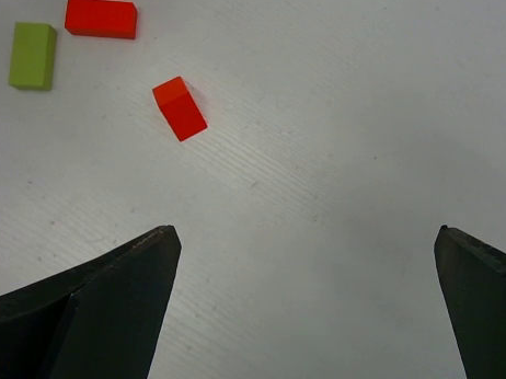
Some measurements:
The actual length of the red block at (x=92, y=18) is close to 5 centimetres.
A gripper closing on the red block at (x=92, y=18) needs an opening of about 3 centimetres.
Looking through the camera, the lime green block at (x=34, y=37) is about 32 centimetres away.
In camera coordinates, the red block at (x=92, y=18) has a depth of 33 centimetres.
